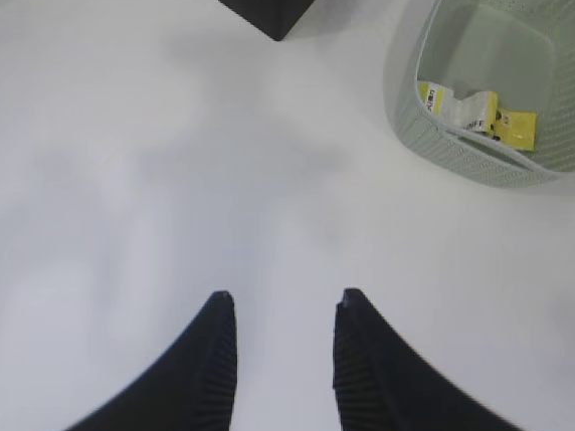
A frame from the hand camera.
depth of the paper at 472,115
17.1 inches
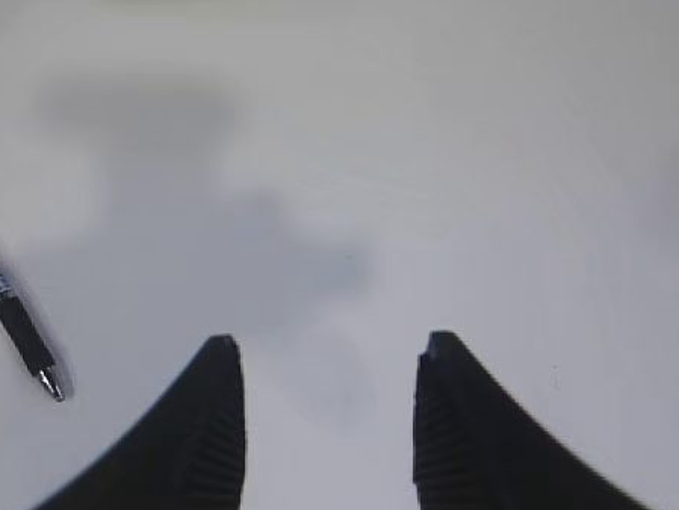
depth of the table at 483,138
15.7 inches
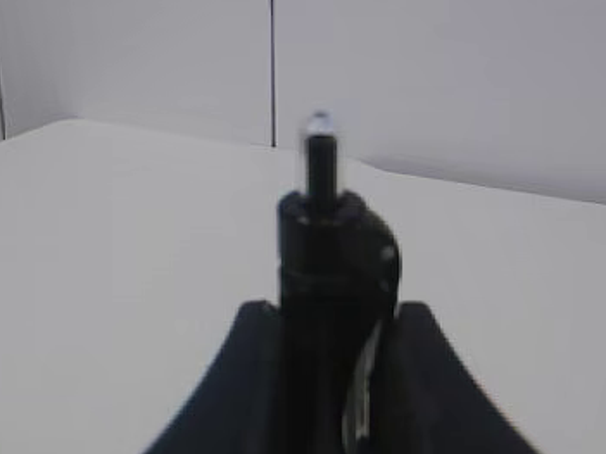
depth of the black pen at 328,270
4.1 inches
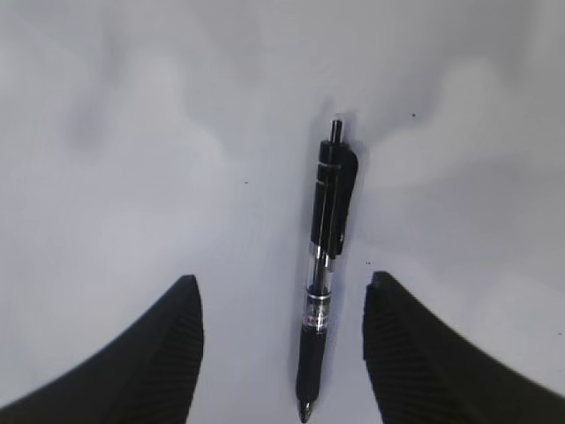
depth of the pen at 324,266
7.4 inches
